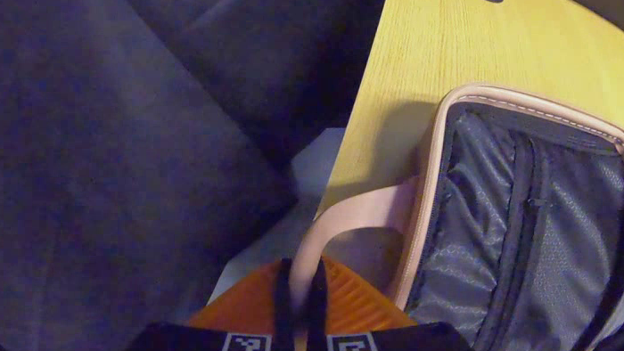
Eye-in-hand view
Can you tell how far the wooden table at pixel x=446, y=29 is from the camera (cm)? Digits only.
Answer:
27.1
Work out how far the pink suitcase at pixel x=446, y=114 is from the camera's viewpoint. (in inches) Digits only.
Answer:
5.9
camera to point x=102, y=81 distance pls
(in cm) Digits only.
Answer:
29.4
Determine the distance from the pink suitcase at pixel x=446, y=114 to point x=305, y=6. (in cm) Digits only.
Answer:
45.8
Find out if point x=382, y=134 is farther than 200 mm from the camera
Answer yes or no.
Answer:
yes
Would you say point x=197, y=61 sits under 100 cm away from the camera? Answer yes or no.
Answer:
yes
